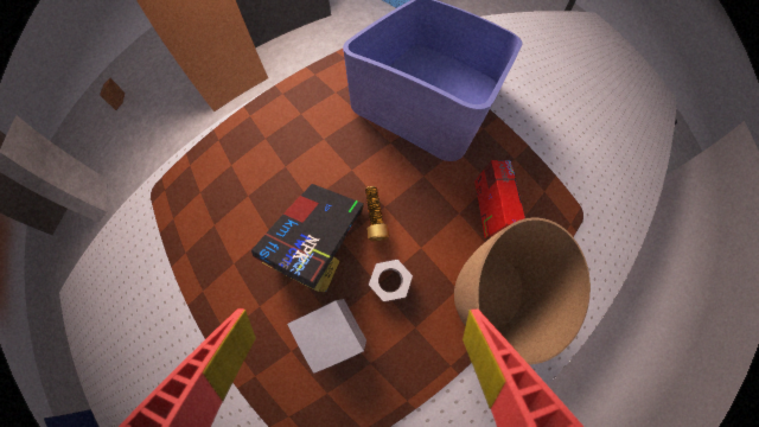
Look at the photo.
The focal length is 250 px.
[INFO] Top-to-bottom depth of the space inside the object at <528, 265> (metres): 0.082
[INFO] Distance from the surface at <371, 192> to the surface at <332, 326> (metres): 0.121
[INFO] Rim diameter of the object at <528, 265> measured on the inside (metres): 0.094
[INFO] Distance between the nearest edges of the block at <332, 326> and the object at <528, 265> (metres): 0.075
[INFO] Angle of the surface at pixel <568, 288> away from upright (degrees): 4
